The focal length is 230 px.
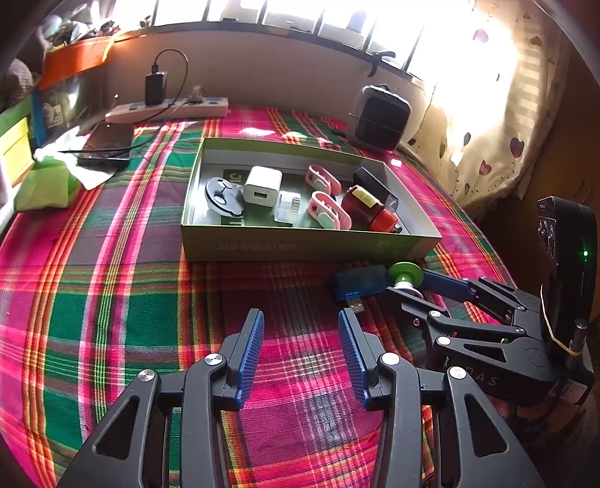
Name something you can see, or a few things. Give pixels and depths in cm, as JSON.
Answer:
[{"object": "spool", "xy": [406, 276], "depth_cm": 17.2}]

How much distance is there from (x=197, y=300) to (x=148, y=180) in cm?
15.7

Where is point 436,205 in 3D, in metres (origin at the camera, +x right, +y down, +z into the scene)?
(0.243, -0.088, 0.351)

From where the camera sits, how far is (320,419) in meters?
0.110

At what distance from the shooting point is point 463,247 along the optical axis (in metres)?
0.285

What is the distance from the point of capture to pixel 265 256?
16.9cm

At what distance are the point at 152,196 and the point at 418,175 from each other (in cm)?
48.5

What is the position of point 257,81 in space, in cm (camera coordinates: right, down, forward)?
(-10.3, -42.4, 44.1)

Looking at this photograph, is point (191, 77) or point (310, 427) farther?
point (191, 77)

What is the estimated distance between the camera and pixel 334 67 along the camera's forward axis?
0.441m

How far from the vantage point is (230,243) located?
0.149m

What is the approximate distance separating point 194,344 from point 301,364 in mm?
67

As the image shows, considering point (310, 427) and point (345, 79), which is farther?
point (345, 79)

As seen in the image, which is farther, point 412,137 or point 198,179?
point 412,137

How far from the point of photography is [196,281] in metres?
0.148

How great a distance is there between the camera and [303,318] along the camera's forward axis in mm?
153

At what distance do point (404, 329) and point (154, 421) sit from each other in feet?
0.580

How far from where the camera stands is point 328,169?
0.282m
